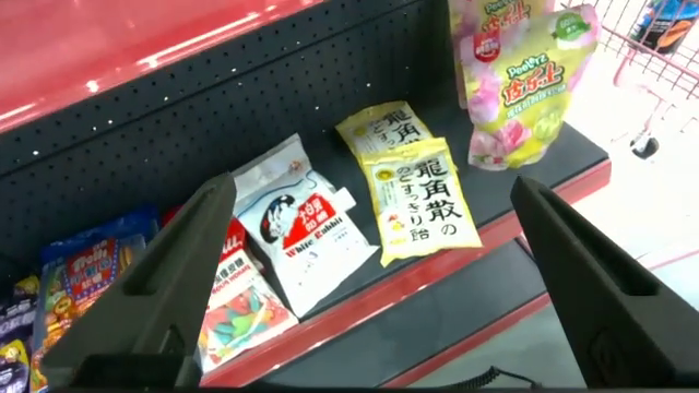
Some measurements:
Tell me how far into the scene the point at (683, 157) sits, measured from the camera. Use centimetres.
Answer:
Looks like 101.7 cm.
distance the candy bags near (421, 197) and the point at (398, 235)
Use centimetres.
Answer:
Roughly 6.9 cm.
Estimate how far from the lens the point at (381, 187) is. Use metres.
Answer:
0.528 m from the camera.
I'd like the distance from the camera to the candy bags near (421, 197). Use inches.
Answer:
Depth: 20.1 in.
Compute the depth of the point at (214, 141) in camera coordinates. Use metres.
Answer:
Somewhere near 0.555 m.
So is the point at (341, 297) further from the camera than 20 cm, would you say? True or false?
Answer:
true
